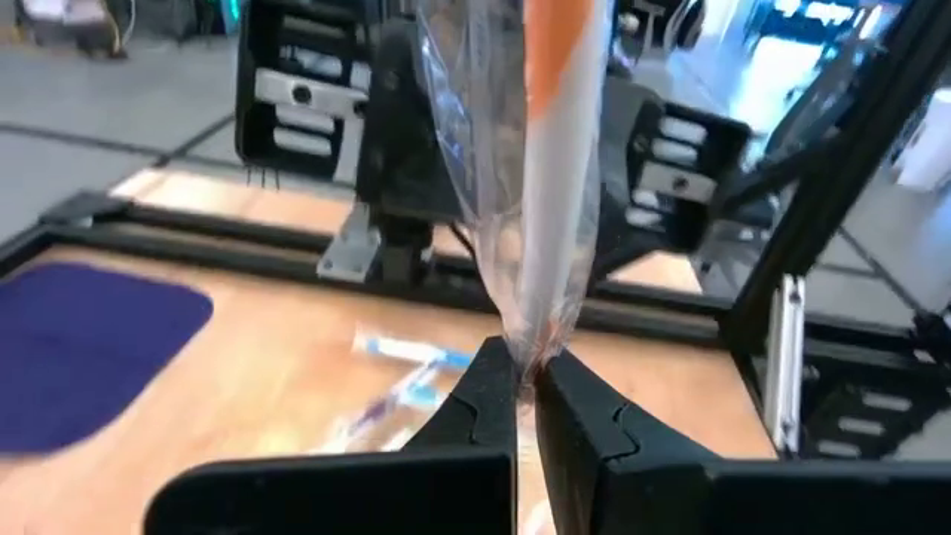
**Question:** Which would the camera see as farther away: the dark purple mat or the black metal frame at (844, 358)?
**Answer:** black metal frame

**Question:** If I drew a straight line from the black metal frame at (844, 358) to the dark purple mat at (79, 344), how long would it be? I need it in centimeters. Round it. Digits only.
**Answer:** 71

